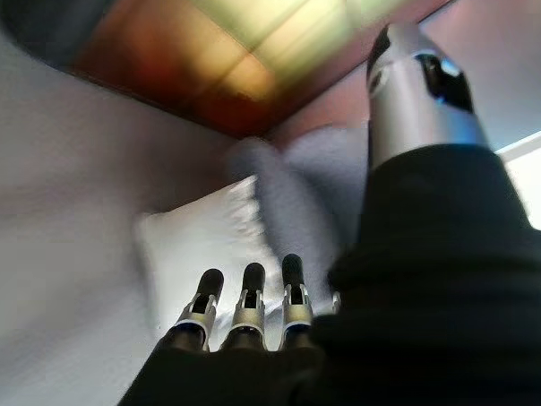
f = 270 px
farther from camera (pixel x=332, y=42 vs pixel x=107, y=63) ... pixel x=332, y=42
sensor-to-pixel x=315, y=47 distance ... 4.2 ft
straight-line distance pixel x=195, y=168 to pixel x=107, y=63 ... 1.6 ft
